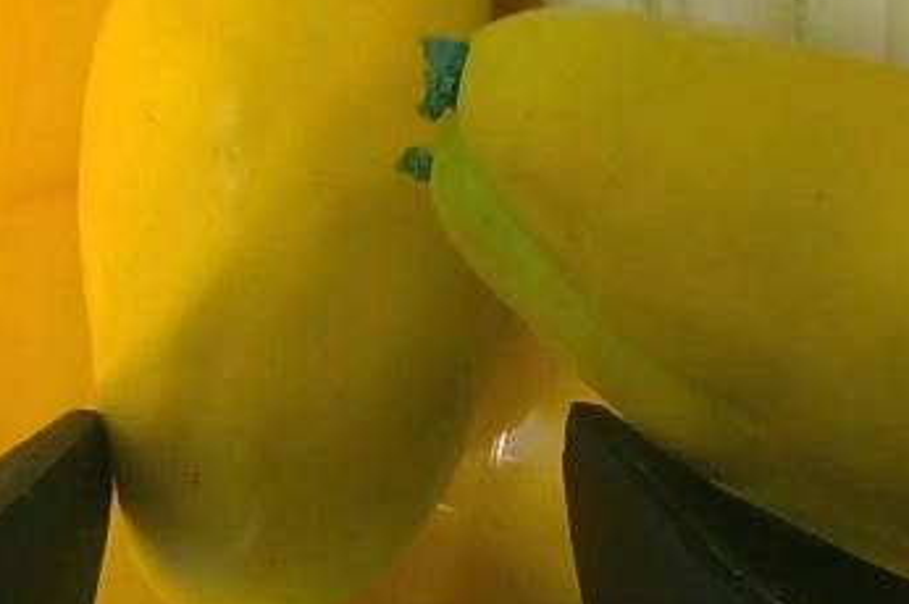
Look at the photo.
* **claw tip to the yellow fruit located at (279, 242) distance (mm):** 37
